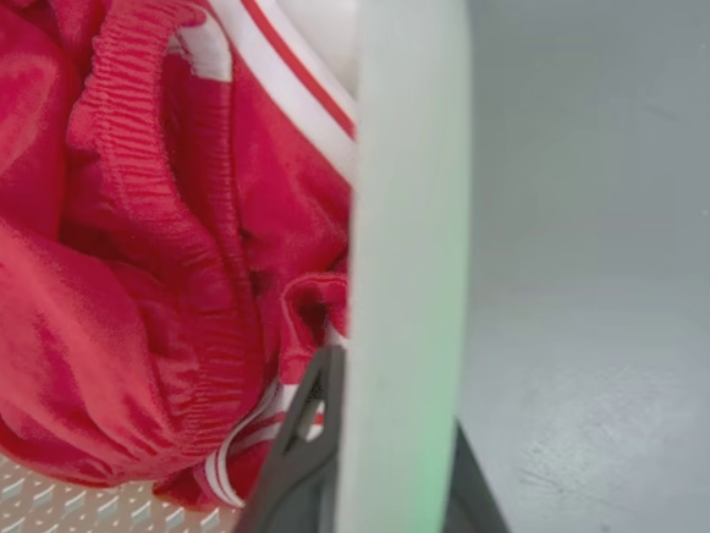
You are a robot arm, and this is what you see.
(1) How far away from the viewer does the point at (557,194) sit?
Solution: 21.7cm
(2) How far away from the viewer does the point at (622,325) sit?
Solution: 22.6cm
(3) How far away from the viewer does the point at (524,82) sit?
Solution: 21.0cm
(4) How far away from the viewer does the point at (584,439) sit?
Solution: 24.2cm
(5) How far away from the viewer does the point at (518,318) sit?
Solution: 23.3cm
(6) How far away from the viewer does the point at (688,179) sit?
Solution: 20.6cm
